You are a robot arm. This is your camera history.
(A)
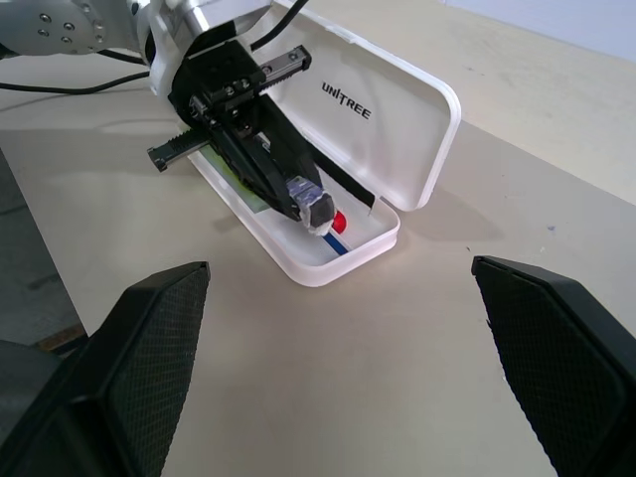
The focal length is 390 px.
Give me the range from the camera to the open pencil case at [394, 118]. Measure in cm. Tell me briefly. I'd say 24.9 centimetres.
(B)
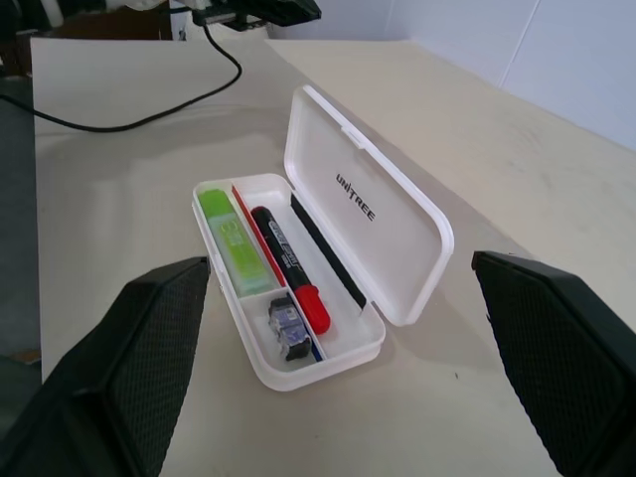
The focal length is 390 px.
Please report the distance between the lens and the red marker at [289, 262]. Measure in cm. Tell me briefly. 28.1 centimetres, roughly.
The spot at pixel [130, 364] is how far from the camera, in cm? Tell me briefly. Estimated at 6.0 centimetres.
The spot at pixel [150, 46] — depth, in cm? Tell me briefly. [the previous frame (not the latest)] Depth: 21.8 centimetres.
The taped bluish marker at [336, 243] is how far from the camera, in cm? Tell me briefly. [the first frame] Somewhere near 25.8 centimetres.
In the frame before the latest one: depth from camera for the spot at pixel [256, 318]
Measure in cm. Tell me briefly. 22.2 centimetres from the camera.
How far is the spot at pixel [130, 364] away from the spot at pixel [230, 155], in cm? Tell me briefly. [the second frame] ~38.3 centimetres
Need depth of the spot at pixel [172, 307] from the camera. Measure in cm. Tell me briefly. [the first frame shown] 7.7 centimetres.
